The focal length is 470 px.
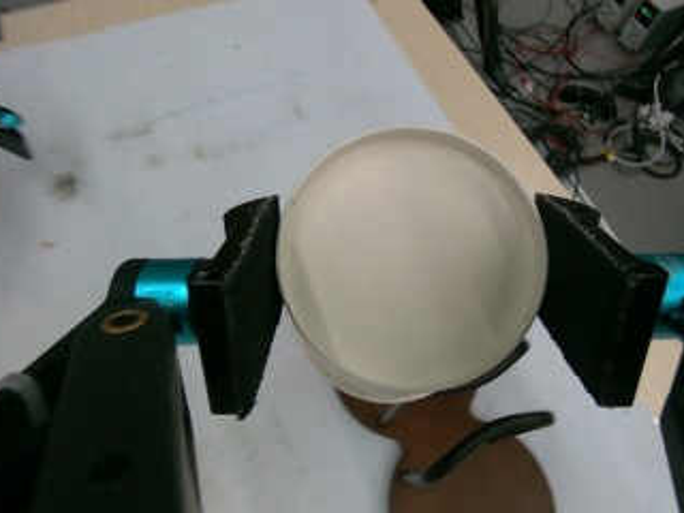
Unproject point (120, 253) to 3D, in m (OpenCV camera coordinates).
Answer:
(-0.173, -0.003, 0.376)

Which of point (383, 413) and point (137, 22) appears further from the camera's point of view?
point (137, 22)

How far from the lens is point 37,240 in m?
0.380

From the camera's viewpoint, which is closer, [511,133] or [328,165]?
[328,165]

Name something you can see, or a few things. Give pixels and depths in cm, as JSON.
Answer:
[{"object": "cup", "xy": [409, 257], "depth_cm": 9.9}]

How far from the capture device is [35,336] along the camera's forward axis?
347 millimetres

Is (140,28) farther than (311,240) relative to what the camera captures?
Yes

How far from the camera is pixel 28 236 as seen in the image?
1.253 feet

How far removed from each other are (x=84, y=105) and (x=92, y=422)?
46.5 cm

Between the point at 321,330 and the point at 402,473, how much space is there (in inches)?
9.36

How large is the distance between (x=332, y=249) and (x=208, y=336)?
33 mm

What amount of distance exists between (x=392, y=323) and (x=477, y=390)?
26.2cm

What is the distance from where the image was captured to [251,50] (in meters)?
0.475

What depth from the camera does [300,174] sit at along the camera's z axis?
16.15 inches

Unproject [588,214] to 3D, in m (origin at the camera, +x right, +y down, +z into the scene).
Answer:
(0.052, -0.009, 0.094)

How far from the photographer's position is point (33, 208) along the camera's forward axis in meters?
0.393

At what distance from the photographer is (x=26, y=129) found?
42.7cm

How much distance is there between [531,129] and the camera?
126.8 cm
